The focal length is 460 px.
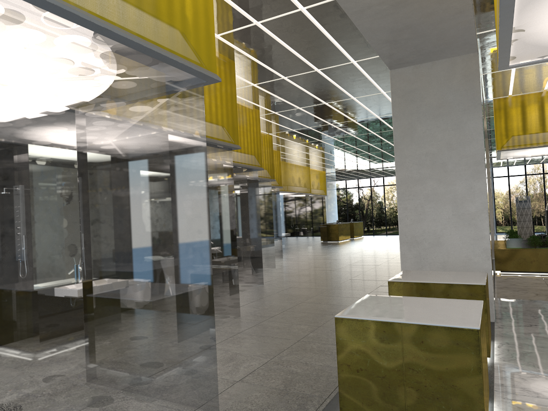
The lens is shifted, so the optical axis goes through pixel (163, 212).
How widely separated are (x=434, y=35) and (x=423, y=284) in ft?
14.8

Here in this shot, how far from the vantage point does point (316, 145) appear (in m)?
23.7

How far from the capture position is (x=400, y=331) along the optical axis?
4.52m

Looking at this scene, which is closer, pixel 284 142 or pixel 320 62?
pixel 320 62

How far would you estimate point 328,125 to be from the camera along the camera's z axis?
18.6 m

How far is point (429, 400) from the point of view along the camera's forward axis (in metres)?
4.37

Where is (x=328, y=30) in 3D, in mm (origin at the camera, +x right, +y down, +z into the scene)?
(3288, -3610, 9048)

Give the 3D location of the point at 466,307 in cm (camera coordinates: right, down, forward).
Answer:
(334, 105, 503)

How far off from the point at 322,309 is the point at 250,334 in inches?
115

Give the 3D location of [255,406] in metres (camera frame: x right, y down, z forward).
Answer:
(1.09, 2.30, 5.41)

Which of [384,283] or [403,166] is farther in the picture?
[384,283]

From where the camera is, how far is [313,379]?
6233 millimetres

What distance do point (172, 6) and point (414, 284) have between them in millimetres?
5528

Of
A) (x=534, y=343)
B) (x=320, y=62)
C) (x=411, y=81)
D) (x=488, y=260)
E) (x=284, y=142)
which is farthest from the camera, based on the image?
(x=284, y=142)

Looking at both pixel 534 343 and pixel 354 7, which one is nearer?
pixel 354 7

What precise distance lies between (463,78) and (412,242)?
3488mm

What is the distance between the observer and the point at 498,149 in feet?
50.1

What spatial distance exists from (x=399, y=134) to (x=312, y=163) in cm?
2250

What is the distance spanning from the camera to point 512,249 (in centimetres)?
1535

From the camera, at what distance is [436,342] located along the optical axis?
434 centimetres

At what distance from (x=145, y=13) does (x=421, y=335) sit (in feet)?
13.3

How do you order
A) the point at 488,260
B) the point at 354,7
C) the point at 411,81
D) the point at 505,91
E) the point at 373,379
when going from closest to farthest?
the point at 373,379 → the point at 354,7 → the point at 488,260 → the point at 411,81 → the point at 505,91

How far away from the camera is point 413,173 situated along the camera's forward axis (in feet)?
32.1
